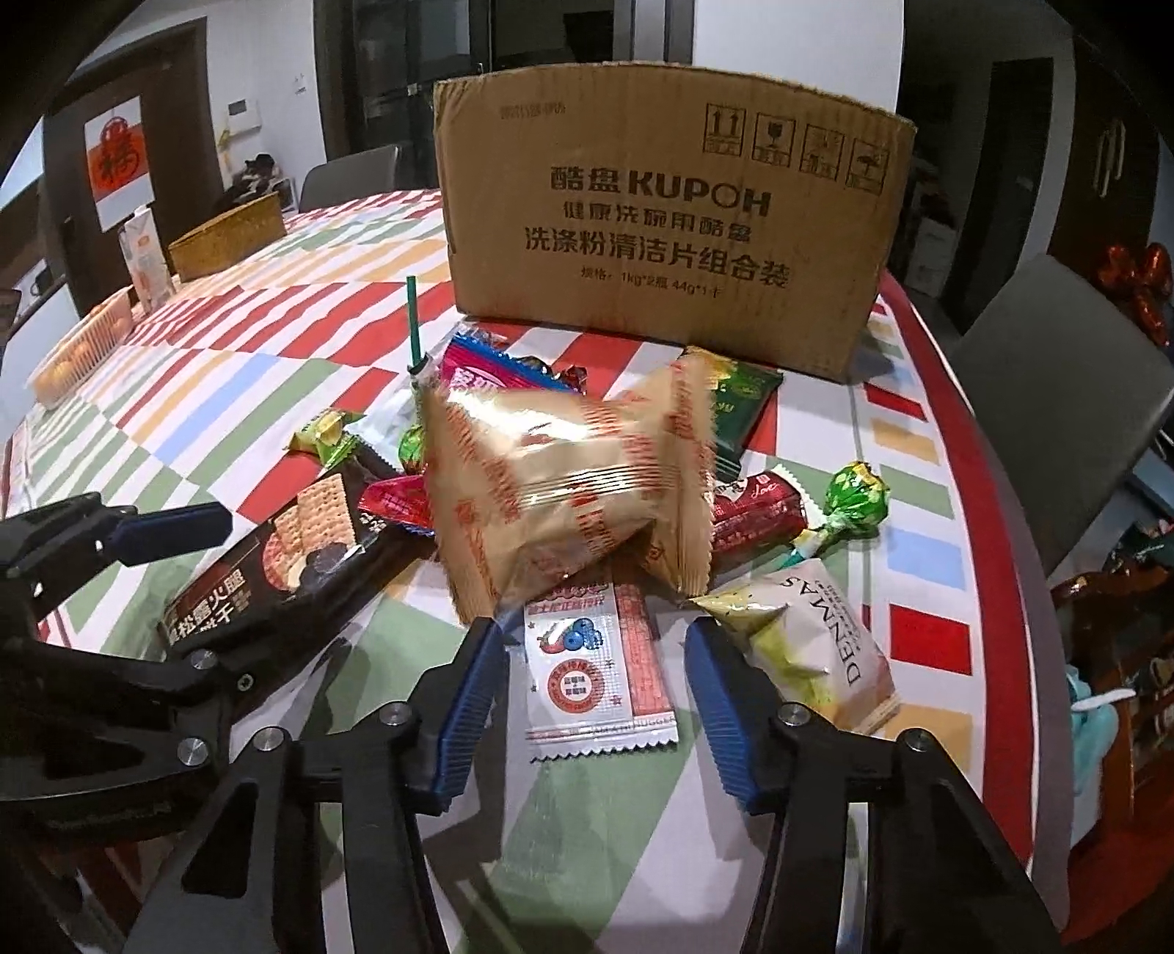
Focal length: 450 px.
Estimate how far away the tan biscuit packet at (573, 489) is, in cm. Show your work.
True size ≈ 7.0 cm
Edges: (431, 506), (702, 475)
Apparent size = √((702 − 431)² + (506 − 475)²) = 273 px
Distance = focal length × true size ÷ apparent size = 450 × 7.0 ÷ 273 = 11.5 cm
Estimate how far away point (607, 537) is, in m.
0.108
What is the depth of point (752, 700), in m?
0.080
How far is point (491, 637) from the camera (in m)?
0.105
